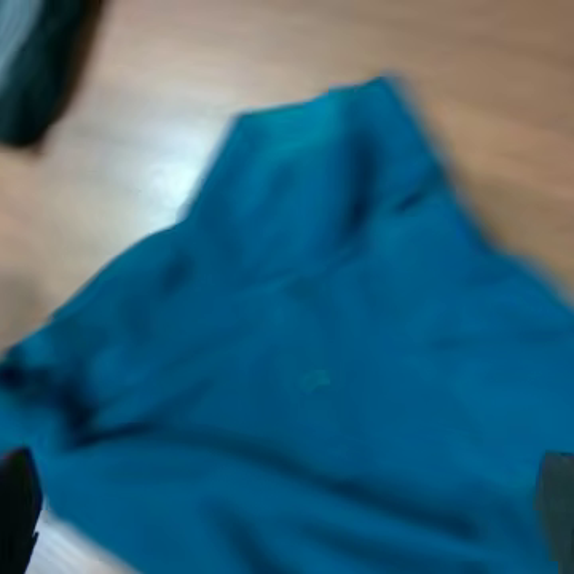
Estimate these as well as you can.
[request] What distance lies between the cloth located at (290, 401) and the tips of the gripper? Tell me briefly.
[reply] The straight-line distance between the gripper tips and the cloth located at (290, 401) is 27 centimetres.
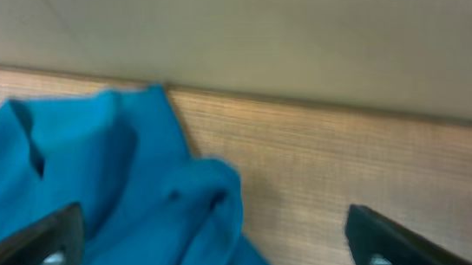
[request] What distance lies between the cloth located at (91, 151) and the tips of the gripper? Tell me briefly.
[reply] The straight-line distance between the gripper tips and the cloth located at (91, 151) is 15 centimetres.
